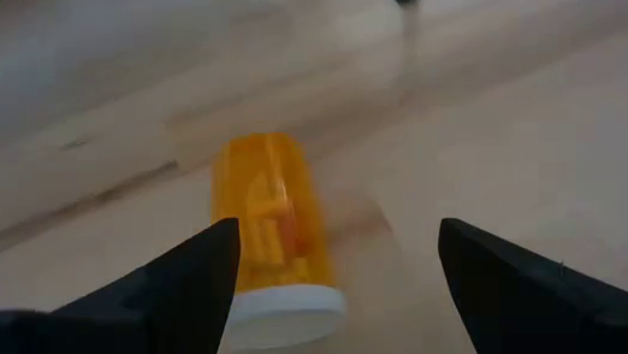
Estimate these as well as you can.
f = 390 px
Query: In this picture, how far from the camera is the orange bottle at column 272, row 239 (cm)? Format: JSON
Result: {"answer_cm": 12.9}
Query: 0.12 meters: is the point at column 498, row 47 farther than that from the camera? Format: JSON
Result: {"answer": true}
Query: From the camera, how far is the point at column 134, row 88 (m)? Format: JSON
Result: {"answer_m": 0.211}
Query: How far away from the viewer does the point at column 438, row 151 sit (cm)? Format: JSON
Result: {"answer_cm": 16.6}
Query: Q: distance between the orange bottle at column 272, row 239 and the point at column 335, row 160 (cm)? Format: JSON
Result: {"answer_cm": 5.5}
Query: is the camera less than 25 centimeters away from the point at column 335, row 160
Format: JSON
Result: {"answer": true}
